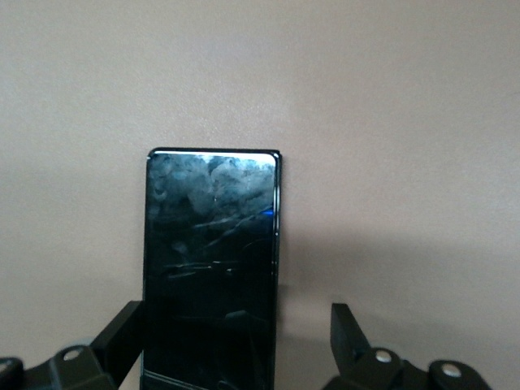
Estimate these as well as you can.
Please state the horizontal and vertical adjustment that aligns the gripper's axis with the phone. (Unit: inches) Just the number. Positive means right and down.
-0.6, -0.6

